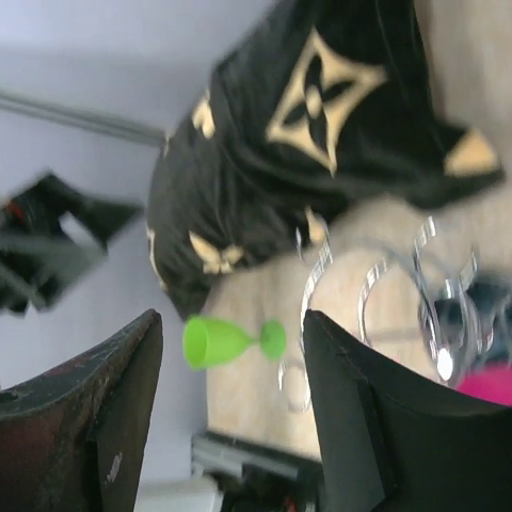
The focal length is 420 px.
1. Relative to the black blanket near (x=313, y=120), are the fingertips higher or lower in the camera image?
lower
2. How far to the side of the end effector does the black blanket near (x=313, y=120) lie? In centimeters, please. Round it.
8 to the right
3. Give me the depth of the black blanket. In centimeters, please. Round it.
47
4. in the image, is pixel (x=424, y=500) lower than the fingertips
yes
